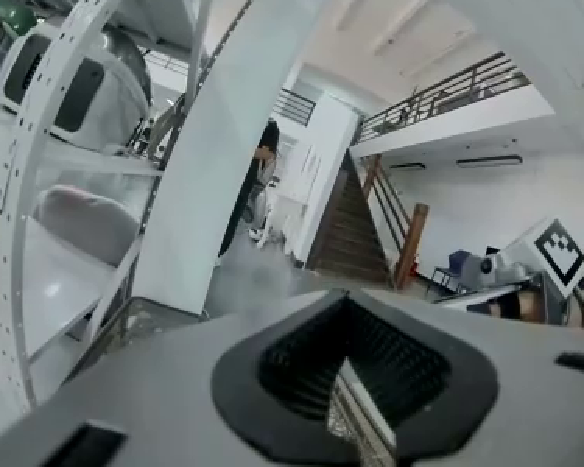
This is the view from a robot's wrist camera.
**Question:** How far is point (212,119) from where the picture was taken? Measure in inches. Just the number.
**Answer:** 24.5

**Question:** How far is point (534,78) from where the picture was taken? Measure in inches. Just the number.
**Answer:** 36.4

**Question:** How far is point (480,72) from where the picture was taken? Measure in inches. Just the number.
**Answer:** 79.1

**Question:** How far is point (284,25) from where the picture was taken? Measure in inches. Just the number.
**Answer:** 22.4

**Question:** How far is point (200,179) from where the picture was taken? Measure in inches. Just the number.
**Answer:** 26.1

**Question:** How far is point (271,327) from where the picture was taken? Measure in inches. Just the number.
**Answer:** 3.4

